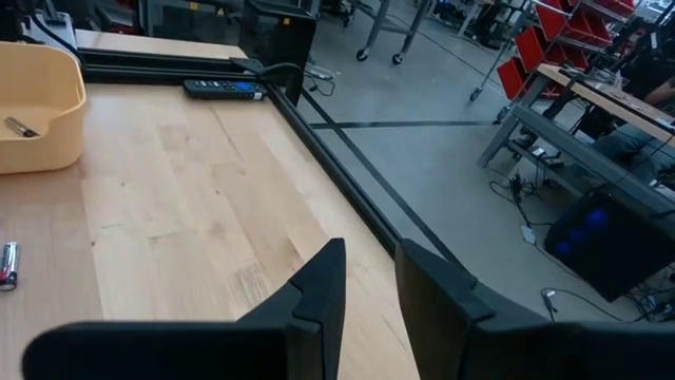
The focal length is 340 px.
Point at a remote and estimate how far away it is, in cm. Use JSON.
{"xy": [212, 90], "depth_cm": 55.2}
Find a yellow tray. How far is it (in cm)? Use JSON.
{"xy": [43, 96], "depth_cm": 40.9}
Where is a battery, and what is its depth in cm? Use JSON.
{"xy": [11, 248], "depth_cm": 28.3}
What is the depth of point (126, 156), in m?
0.409
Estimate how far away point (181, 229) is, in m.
0.360
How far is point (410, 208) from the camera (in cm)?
198.9
